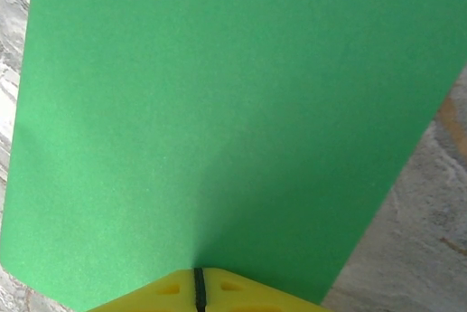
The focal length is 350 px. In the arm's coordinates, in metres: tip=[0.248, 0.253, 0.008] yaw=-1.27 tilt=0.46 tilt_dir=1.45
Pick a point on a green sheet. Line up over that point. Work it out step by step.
Green sheet: at (230, 94)
Spot straight below the gripper: (203, 286)
Gap right in the picture ≈ 0.008 m
Gap up in the picture ≈ 0.051 m
Picture right, in the arm's axes = (cos(yaw), sin(yaw)) = (cos(-1.27), sin(-1.27)) = (0.296, -0.955)
Picture up, in the arm's axes = (-sin(yaw), cos(yaw)) = (0.955, 0.296)
Move = gap right × picture right + gap up × picture up = 0.008 × (0.296, -0.955) + 0.051 × (0.955, 0.296) = (0.051, 0.007) m
New position = tip + move = (0.248, 0.253) + (0.051, 0.007) = (0.299, 0.260) m
Length of the move = √(0.051² + 0.007²) = 0.051 m
Lined up before the move (within 0.02 m)? 0.051 ≥ 0.02, so no
